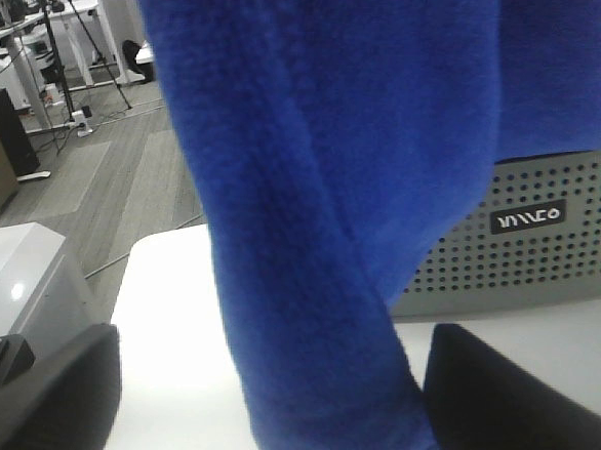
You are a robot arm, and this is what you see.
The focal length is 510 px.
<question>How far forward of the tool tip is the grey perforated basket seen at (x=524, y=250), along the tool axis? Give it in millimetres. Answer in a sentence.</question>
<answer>The along-axis distance from the fingertips to the grey perforated basket seen at (x=524, y=250) works out to 273 millimetres.</answer>
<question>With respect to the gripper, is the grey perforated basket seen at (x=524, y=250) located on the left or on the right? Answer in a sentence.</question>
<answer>Measured against the claw, the grey perforated basket seen at (x=524, y=250) lies right.</answer>
